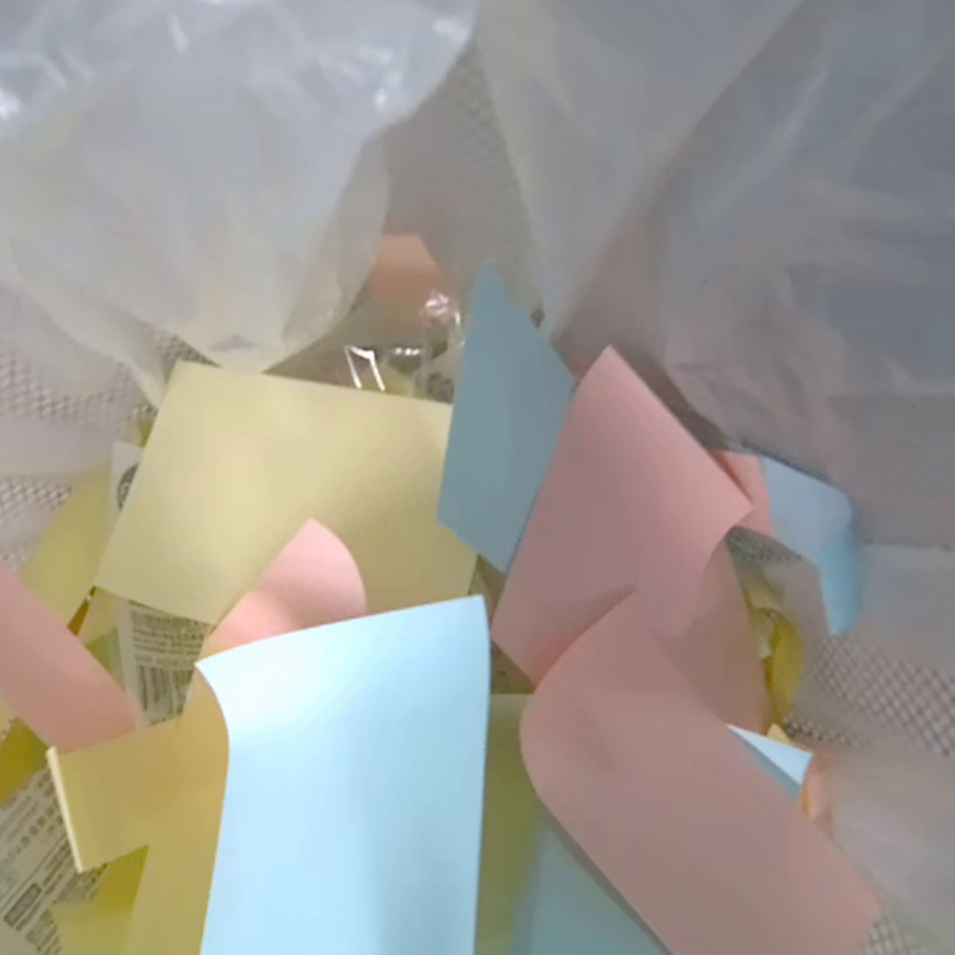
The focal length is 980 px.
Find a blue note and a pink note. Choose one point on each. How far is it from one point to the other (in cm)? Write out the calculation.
Blue note: at (515, 378), depth ≈ 19.5 cm
Pink note: at (661, 796), depth ≈ 18.9 cm
Gap across the image ≈ 8.1 cm
Depth gap = 19.5 − 18.9 = 0.6 cm
Total distance = √(gap across the image² + depth gap²) = √(8.1² + 0.6²) = 8.1 cm
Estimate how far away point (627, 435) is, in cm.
21.8
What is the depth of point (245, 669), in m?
0.171
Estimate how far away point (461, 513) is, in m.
0.177
